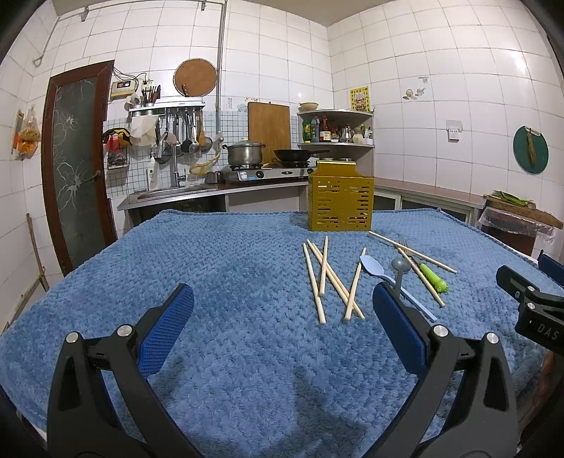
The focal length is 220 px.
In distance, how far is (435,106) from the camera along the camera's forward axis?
49.71 inches

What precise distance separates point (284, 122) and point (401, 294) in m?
1.960

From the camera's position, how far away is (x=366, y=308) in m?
0.239

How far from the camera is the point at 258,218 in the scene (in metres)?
0.615

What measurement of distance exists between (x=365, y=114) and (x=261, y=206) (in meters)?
1.371

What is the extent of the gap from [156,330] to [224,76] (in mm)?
1978

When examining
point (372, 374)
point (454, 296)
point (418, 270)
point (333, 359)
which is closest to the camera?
point (372, 374)

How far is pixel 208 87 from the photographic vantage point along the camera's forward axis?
4.708 feet

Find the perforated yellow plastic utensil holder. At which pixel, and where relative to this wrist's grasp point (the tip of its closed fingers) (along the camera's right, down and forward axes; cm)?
[340,200], offset (13.6, -9.1, 35.8)

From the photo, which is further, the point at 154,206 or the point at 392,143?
the point at 392,143

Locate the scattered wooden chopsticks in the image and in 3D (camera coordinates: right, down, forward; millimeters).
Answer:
(323, 274), at (59, 71, 299)

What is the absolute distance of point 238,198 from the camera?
1.284 m

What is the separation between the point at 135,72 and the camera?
3.547 feet

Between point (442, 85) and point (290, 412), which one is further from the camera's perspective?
point (442, 85)

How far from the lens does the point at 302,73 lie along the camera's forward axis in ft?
6.192

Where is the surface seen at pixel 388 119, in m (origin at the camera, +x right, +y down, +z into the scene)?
(0.997, -0.981, 1.700)

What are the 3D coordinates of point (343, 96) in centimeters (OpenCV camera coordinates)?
(68.3, -141.9, 205.2)

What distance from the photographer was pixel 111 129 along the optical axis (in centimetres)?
103.6

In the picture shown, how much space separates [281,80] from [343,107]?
29.83 inches
